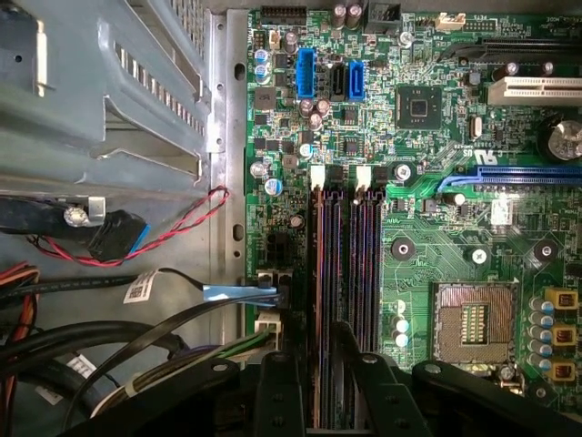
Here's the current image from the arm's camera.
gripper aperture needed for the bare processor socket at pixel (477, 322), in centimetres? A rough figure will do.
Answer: 4
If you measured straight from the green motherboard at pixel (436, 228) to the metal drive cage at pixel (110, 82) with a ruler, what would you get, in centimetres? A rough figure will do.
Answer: 16
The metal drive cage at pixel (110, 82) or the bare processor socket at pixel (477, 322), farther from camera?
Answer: bare processor socket
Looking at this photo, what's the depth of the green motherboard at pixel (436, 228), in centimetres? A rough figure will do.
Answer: 18
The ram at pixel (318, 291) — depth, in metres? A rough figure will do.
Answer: 0.17
